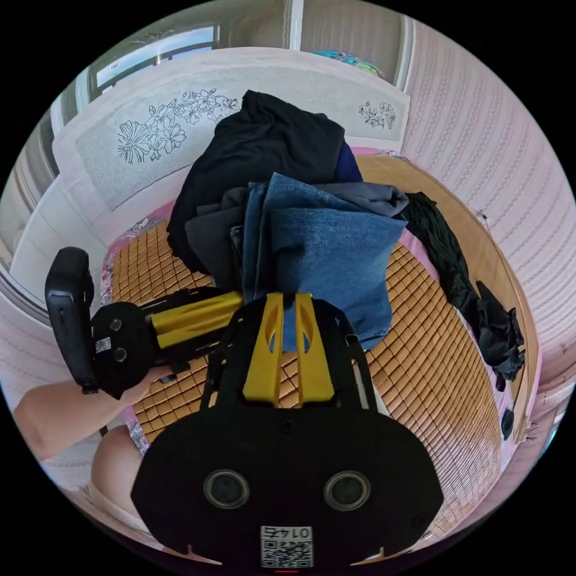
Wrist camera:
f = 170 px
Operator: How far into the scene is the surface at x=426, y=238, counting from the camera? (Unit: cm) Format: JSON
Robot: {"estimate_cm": 41.9}
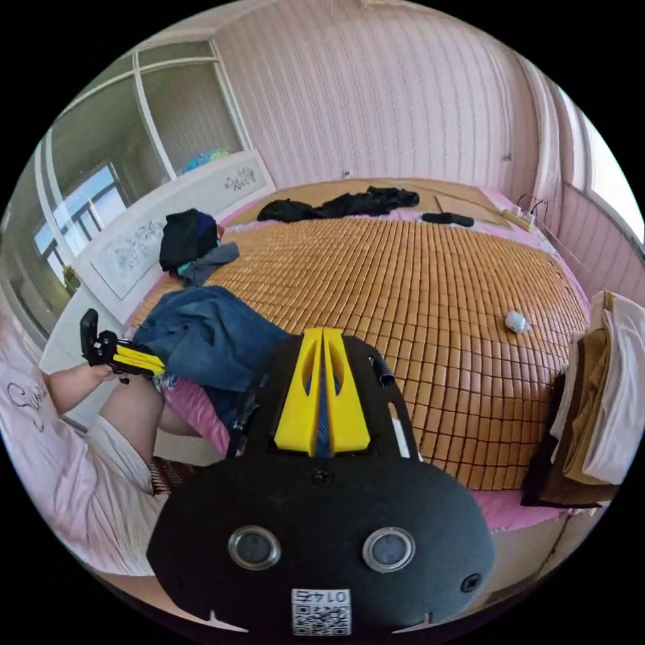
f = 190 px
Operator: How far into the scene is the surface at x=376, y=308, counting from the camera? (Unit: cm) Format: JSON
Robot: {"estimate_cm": 41.2}
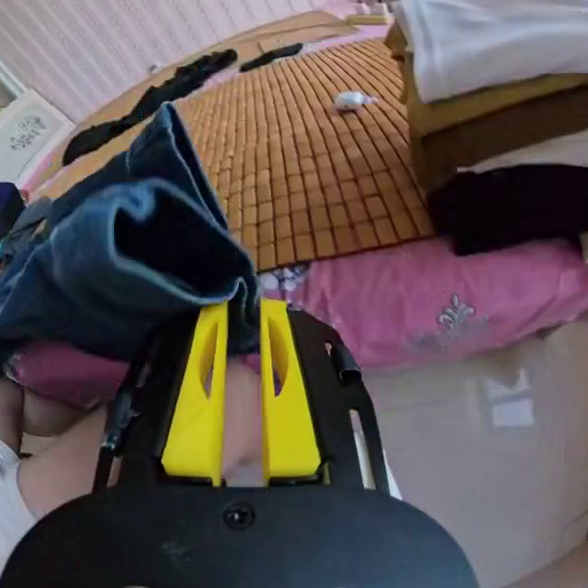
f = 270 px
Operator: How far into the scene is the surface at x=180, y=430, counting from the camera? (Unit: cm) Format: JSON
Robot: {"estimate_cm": 6.0}
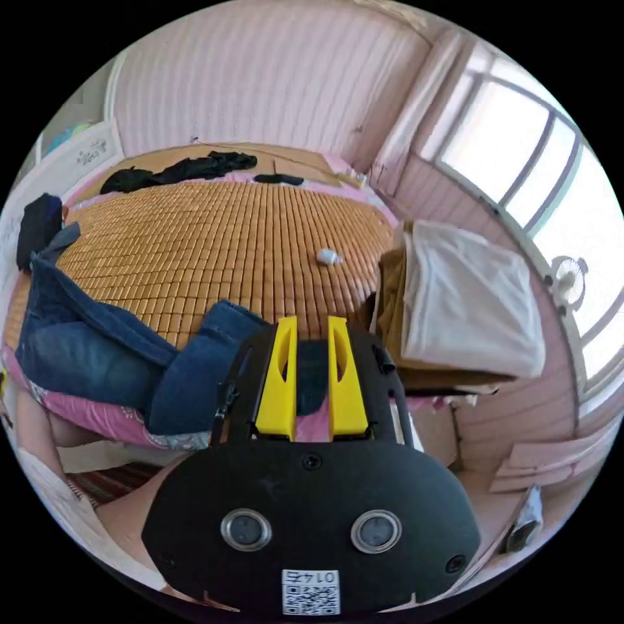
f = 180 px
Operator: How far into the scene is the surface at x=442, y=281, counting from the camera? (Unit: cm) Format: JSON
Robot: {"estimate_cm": 20.4}
